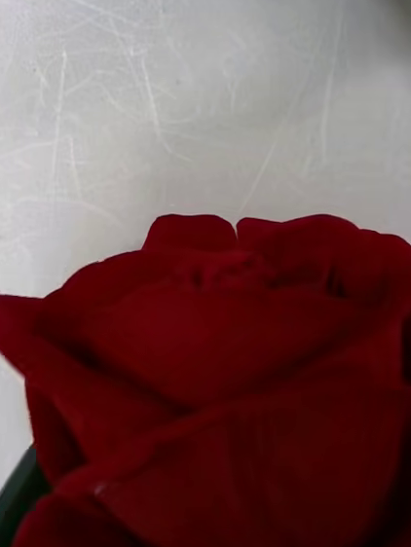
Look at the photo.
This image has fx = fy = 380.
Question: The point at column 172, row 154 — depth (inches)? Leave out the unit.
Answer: 3.9

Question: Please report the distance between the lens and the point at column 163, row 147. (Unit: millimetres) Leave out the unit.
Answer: 100

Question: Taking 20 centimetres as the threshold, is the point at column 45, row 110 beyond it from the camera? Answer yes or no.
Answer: no

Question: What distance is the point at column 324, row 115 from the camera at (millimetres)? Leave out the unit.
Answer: 95

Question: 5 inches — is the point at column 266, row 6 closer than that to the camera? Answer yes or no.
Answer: yes

